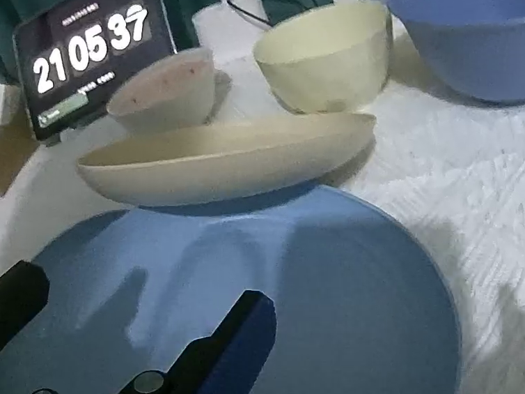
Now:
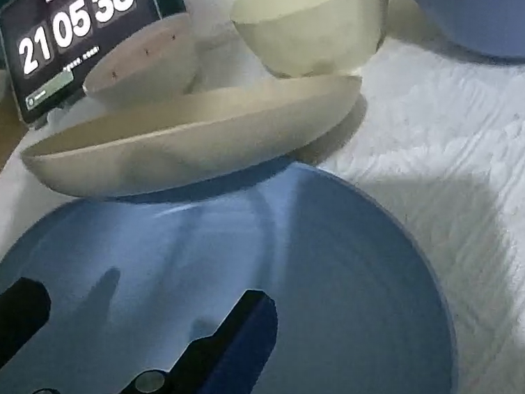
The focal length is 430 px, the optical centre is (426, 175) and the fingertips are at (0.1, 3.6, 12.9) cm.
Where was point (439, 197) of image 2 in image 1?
[441, 216]
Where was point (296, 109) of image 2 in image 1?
[318, 143]
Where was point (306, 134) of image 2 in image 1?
[326, 164]
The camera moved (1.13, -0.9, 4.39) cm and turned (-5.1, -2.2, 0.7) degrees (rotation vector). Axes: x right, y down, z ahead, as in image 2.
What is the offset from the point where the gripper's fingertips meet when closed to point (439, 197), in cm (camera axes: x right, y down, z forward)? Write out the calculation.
In image 1: (441, 216)
Lens distortion: small
Corrected for the turn = (441, 216) rotated by (5.1, 2.2, -0.7) degrees = (458, 177)
Disparity in y = 177 − 197 = -20 px
Pixels from centre = 177 − 175 = 2 px
Depth = (focal length × move down − pixels from centre × move ahead) / disparity = (430 × (-0.9) − 2 × 4.39) / (-20) = (-387 − 8.78) / (-20) = -395.78 / (-20) = 19.8 cm
Right of the camera = (x − centre x) × depth / focal length = (439 − 426) × 19.8 / 430 = 0.6 cm
Down from the camera = (y − centre y) × depth / focal length = (197 − 175) × 19.8 / 430 = 1.0 cm
From the fingertips = (right, down, depth) − fingertips = (0.6, 1.0, 19.8) − (0.1, 3.6, 12.9) = (0.5, -2.6, 6.9) cm
Would closing now pinch that exact spot? no
